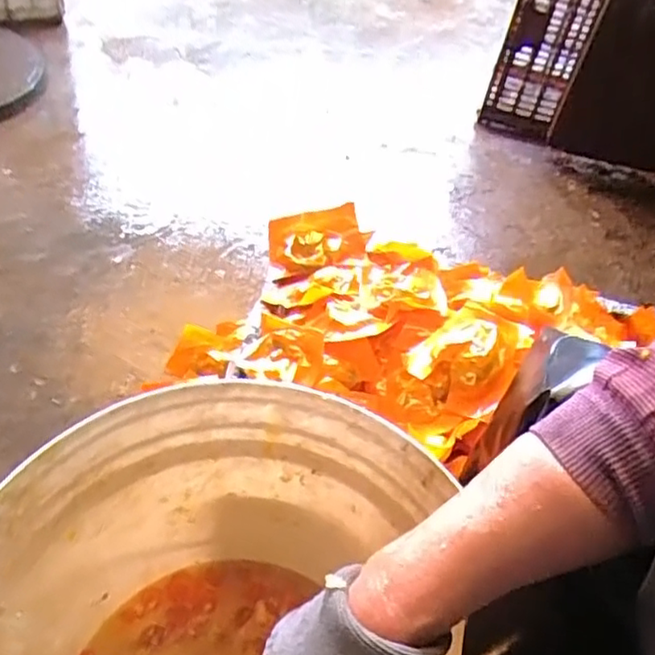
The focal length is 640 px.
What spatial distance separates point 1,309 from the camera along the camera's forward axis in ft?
3.067

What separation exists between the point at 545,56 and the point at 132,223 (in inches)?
36.21

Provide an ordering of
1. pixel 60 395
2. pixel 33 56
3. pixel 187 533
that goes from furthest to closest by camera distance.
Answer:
pixel 33 56, pixel 60 395, pixel 187 533

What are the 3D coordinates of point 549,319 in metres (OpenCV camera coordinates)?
(0.219, -0.008, 0.633)

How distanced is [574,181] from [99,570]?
4.067 ft

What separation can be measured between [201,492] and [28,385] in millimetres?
459

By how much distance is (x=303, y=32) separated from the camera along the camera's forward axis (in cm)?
186.0

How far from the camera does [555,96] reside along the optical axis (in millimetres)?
1560

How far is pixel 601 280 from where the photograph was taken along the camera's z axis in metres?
1.150

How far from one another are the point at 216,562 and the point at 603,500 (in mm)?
392

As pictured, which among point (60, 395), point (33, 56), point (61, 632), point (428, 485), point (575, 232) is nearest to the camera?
point (428, 485)

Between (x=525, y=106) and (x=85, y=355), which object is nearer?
(x=85, y=355)

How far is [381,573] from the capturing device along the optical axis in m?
0.317

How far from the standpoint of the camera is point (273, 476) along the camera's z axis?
49.4cm

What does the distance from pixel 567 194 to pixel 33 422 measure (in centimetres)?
110.4

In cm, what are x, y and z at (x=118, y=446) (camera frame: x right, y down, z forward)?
(-13.3, 7.6, 40.9)

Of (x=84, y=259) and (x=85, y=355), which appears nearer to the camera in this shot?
(x=85, y=355)

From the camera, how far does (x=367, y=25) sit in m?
2.116

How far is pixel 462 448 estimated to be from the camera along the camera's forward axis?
0.545m

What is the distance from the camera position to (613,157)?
1.370 meters

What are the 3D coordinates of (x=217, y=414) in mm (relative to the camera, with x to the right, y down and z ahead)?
(-74, 59, 430)

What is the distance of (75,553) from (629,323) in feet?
1.942

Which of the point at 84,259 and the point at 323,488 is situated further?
the point at 84,259
